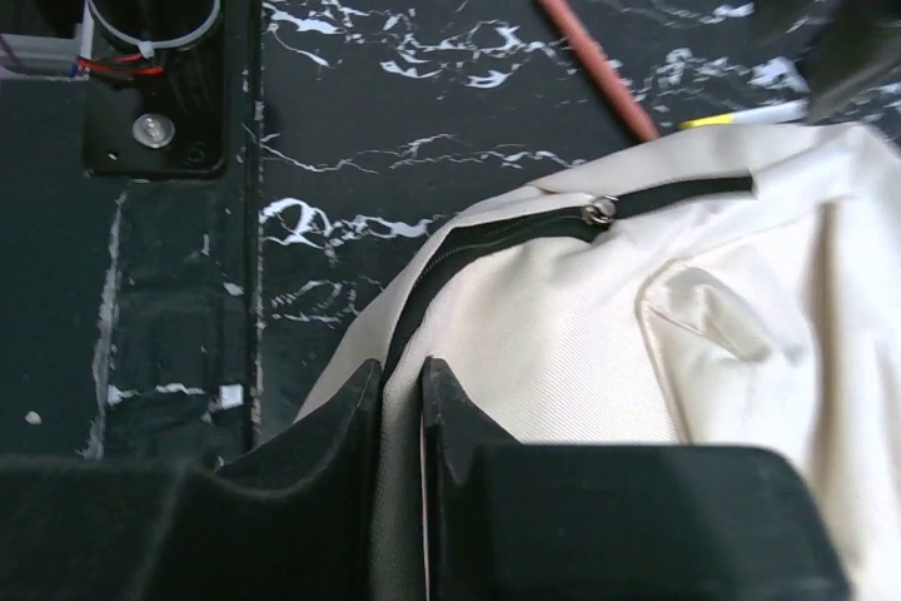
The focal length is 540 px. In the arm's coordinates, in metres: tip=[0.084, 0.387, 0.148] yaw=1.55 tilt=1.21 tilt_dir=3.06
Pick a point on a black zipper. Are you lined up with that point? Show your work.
Black zipper: at (471, 243)
Spot straight below the gripper: (365, 424)
Error right in the image: about 0.029 m
Error up in the image: about 0.055 m
Image right, in the arm's axes = (cos(yaw), sin(yaw)) = (cos(1.55), sin(1.55)) = (0.021, 1.000)
Image up, in the arm's axes = (-sin(yaw), cos(yaw)) = (-1.000, 0.021)
Move = error right * image right + error up * image up = 0.029 * (0.021, 1.000) + 0.055 * (-1.000, 0.021) = (-0.054, 0.030) m
Goal = tip + move = (0.084, 0.387) + (-0.054, 0.030) = (0.030, 0.417) m
Length of the move = sqrt((-0.054)^2 + 0.030^2) = 0.062 m
Lined up (within 0.02 m)? 0.062 >= 0.02, so no
